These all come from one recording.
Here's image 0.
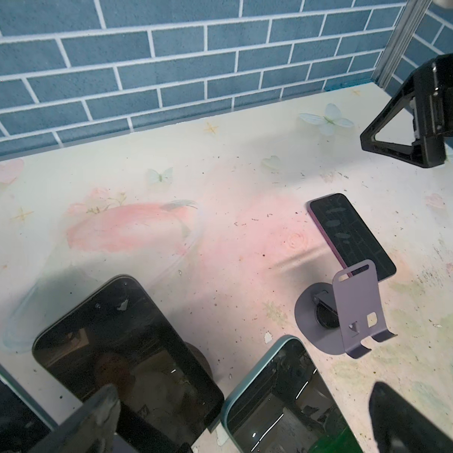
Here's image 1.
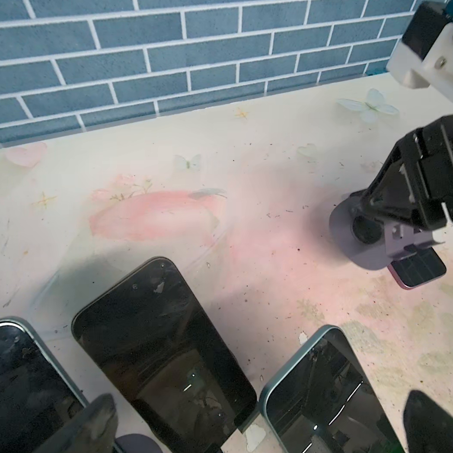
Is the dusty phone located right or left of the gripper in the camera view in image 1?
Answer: left
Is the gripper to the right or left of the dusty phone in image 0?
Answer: left
